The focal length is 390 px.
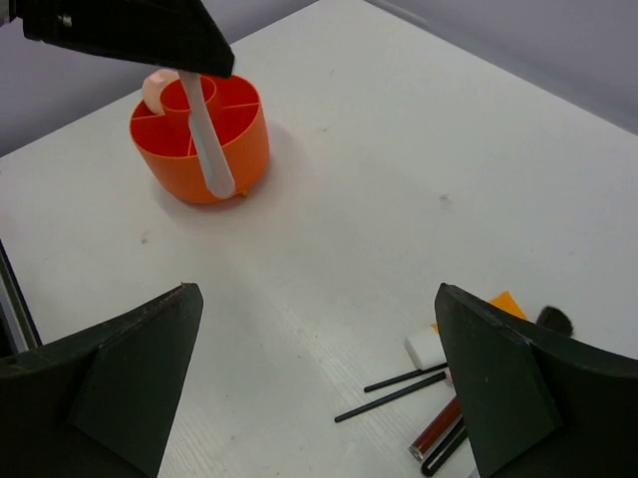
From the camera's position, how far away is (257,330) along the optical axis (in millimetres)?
385

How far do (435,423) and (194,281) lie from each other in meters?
0.271

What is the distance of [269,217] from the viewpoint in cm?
46.2

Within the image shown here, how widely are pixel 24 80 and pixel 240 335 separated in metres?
0.508

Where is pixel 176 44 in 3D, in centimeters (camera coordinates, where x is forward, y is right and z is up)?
(17.6, -6.2, 8.7)

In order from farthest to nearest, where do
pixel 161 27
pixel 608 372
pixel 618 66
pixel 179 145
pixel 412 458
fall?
pixel 618 66
pixel 179 145
pixel 412 458
pixel 161 27
pixel 608 372

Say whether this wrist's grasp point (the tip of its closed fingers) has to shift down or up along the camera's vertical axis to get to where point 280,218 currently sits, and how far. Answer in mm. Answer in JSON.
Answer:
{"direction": "up", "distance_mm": 43}

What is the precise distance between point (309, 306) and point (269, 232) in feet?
0.340

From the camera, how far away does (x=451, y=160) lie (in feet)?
1.610

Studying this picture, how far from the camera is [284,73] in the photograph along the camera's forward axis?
62.1 centimetres

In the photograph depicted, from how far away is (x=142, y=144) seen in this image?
0.434 m

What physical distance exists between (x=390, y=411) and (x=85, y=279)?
35.1cm

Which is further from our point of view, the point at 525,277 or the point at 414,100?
the point at 414,100

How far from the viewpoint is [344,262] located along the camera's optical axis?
420mm

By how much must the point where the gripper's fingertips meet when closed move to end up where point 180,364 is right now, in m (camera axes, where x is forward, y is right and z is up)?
(-0.021, -0.044, -0.021)

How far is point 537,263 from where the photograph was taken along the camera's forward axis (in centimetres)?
40.2

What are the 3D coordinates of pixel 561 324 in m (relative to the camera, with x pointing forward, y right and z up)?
(0.349, 0.221, -0.078)

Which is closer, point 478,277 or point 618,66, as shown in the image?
point 478,277

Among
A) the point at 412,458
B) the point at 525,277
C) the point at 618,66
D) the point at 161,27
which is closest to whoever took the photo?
the point at 161,27

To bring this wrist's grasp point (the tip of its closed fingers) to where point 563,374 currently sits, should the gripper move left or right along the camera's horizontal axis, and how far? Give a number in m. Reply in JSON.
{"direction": "right", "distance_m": 0.045}

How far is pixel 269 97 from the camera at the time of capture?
589mm

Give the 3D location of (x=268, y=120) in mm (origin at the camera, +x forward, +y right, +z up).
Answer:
(559, -67, 166)

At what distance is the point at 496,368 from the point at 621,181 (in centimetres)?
48.3

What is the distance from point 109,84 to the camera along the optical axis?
0.636m

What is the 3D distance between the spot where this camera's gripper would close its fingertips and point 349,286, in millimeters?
259

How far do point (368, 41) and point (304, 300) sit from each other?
1.570 ft

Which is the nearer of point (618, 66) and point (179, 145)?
point (179, 145)
